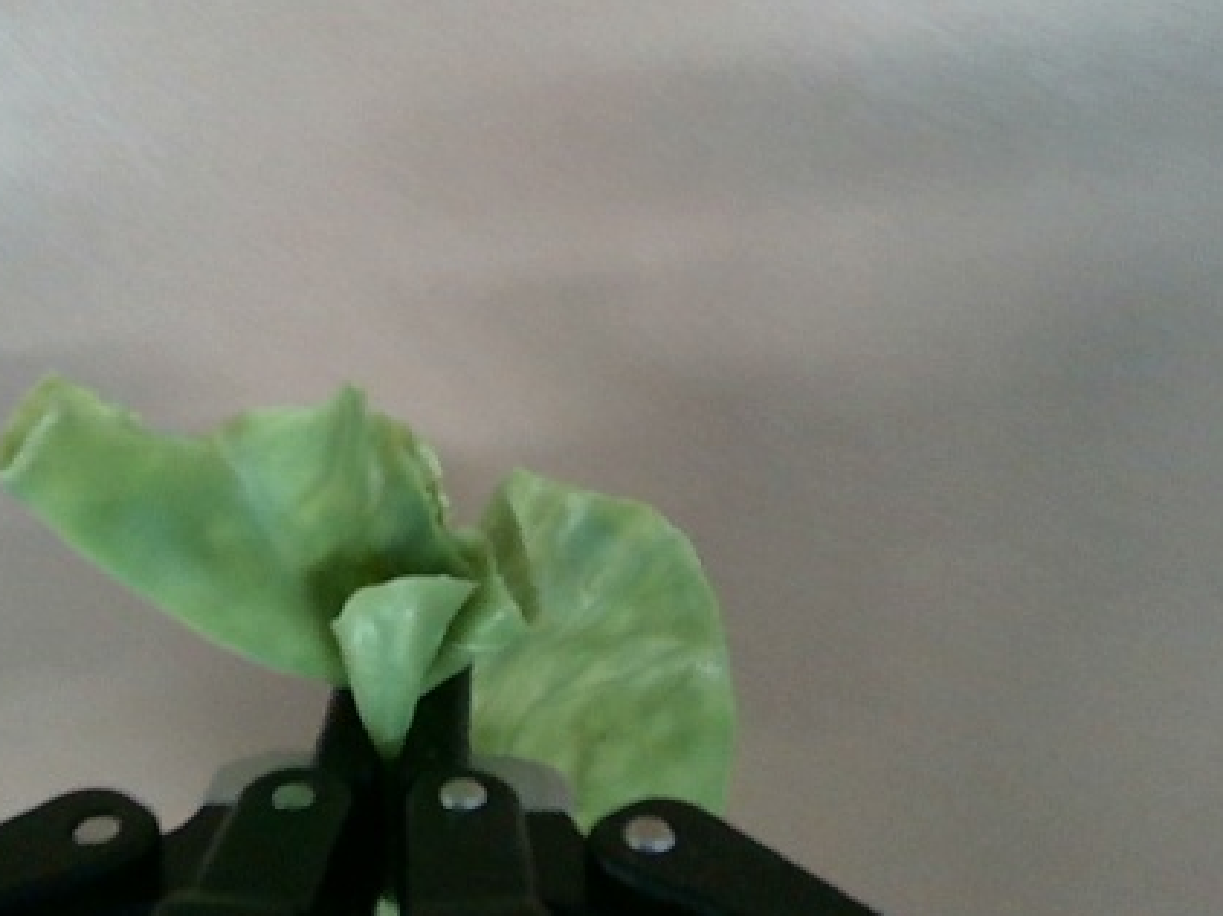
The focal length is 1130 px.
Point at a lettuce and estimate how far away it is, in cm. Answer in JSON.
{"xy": [288, 531], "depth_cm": 14.2}
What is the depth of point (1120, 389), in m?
0.26
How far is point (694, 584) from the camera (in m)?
0.15
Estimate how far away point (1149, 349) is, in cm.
25.8
